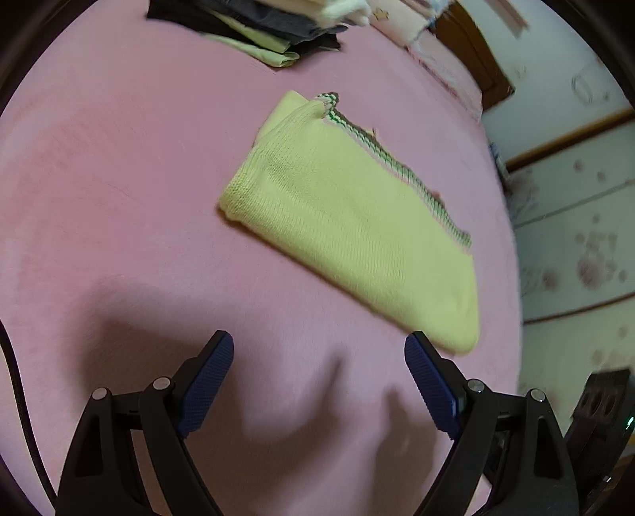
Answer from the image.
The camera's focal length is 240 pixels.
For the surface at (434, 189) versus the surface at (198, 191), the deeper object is the surface at (434, 189).
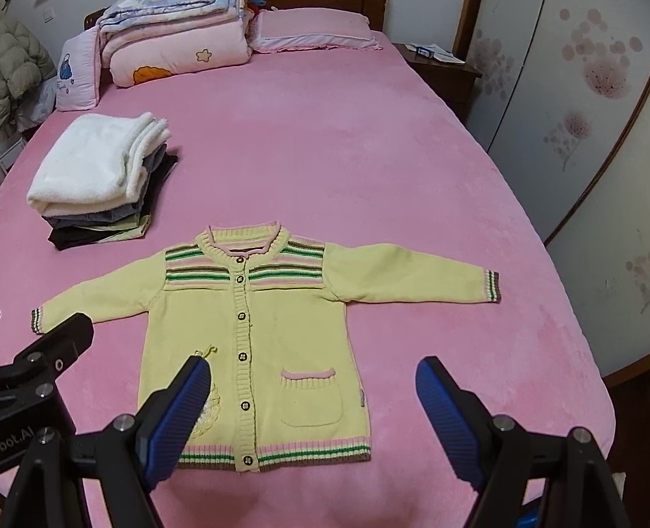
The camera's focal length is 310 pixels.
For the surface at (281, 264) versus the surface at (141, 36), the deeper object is the surface at (141, 36).
